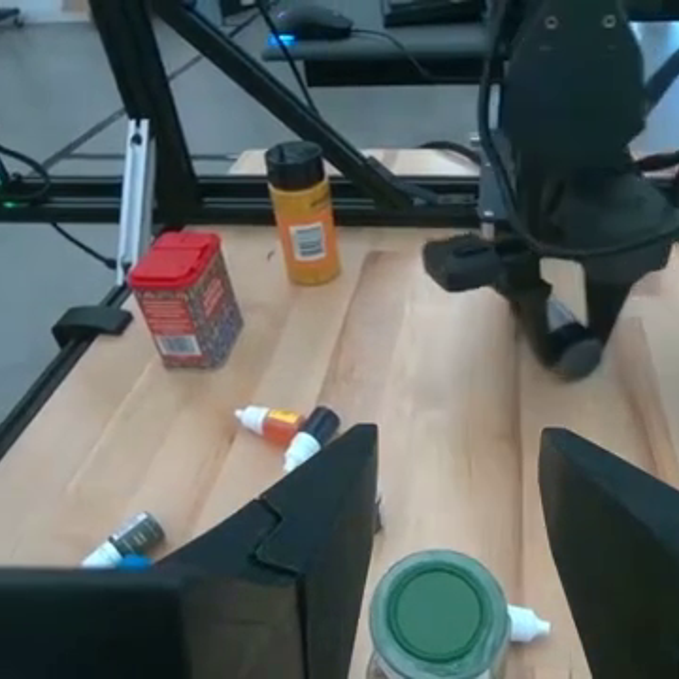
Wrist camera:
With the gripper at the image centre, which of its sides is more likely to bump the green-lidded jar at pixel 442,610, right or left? right
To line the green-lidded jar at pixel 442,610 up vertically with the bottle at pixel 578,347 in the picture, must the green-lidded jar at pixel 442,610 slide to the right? yes
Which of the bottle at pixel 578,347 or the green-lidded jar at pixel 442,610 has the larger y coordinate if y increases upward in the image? the bottle
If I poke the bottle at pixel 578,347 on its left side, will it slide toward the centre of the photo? no
